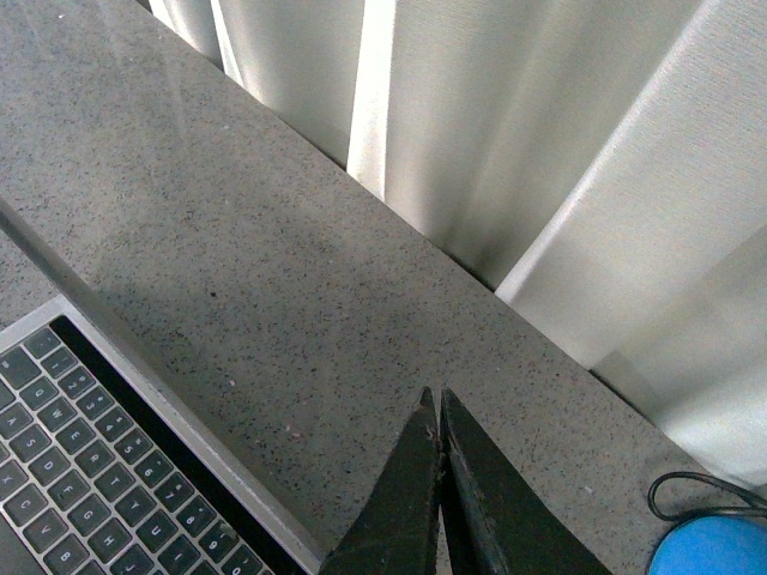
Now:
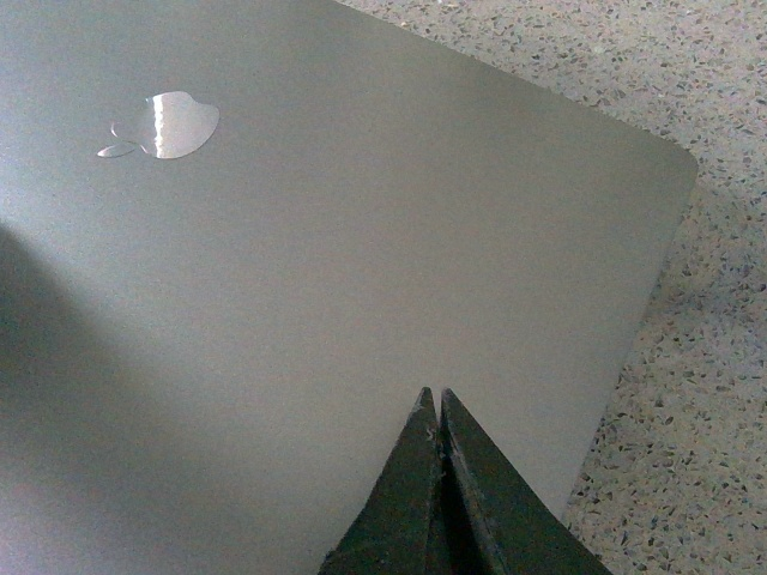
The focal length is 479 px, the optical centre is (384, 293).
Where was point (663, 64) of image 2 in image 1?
hidden
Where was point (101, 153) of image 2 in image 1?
out of view
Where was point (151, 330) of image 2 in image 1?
out of view
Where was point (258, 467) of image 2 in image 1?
out of view
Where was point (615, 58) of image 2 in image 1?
hidden
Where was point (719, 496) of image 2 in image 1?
out of view
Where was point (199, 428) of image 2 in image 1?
out of view
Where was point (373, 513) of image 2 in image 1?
on the gripper
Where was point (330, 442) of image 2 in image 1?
out of view
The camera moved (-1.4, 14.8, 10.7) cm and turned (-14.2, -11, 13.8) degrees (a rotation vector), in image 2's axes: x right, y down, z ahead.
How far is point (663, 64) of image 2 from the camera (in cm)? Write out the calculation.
Match in image 1: hidden, so can't triangulate
Depth by eye ≈ 19.2 cm
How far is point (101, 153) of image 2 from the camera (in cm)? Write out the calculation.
Match in image 1: out of view, so can't triangulate
Depth by eye ≈ 14.5 cm
